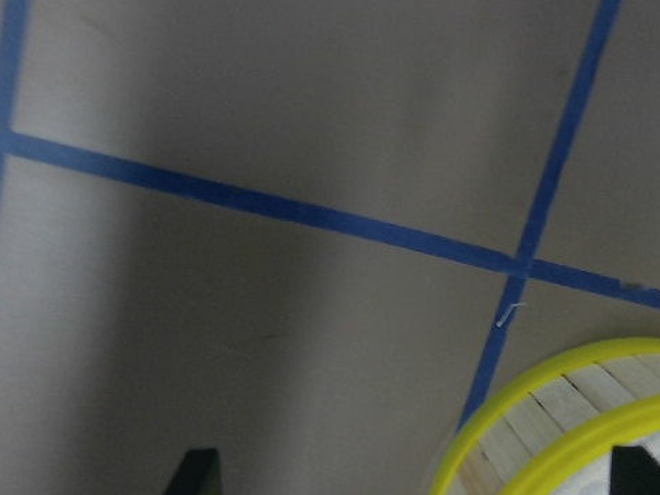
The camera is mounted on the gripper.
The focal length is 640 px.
What's the distance to the surface at (175, 178) from the camera position? I need it in metres.
About 0.281 meters
Looking at this photo, what's the depth of the surface at (41, 321)? I need it in metres.
About 0.293 meters
the camera and the surface at (653, 7) less than 0.2 meters apart?
No
For this image, determine the depth of the surface at (568, 413). I need it in metres.
About 0.284 meters
I want to know how far the surface at (542, 377) is from the camera. I need it in metres.
About 0.311 meters
What's the distance between the surface at (542, 377) and the surface at (35, 351)? I need it in metres.
About 0.240 meters
camera to the surface at (299, 231) distance pls
I need it in metres.
About 0.293 meters
